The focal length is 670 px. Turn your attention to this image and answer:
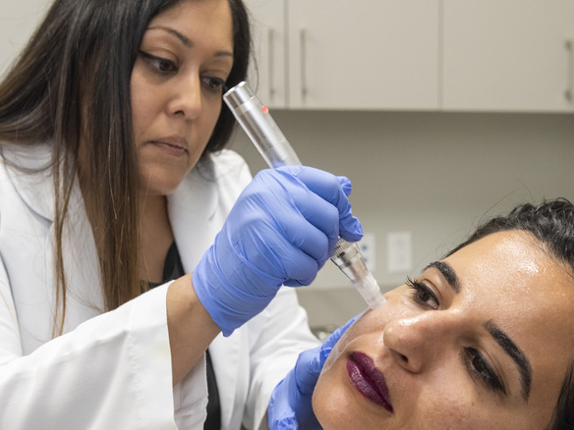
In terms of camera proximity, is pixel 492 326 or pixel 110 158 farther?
pixel 110 158

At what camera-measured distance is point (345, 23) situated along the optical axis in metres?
2.18

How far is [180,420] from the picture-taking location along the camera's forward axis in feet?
3.27

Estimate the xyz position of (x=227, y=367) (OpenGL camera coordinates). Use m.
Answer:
(-0.12, -0.32, -1.39)

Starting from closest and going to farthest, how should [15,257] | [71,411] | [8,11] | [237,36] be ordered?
[71,411], [15,257], [237,36], [8,11]

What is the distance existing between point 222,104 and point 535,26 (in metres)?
1.38

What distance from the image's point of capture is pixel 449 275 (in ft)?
3.43

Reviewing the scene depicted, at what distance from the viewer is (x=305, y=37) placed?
2.14m

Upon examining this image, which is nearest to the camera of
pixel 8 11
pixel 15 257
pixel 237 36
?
pixel 15 257

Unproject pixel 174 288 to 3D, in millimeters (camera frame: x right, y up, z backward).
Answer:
(-163, -106, -970)

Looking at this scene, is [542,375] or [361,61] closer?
[542,375]

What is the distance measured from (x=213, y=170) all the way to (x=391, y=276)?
122cm

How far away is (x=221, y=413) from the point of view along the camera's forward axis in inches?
54.7

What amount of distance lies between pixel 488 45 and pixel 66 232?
5.54 ft

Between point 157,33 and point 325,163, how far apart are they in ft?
4.76

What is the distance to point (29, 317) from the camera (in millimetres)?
1181

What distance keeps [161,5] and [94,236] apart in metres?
0.44

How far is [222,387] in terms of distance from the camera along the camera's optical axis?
1.38 meters

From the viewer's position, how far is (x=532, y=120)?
113 inches

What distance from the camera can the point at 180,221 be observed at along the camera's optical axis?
1.47 meters

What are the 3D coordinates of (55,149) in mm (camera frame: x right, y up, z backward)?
(-426, 120, -1229)

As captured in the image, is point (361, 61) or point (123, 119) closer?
point (123, 119)

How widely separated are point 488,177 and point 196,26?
6.22 ft
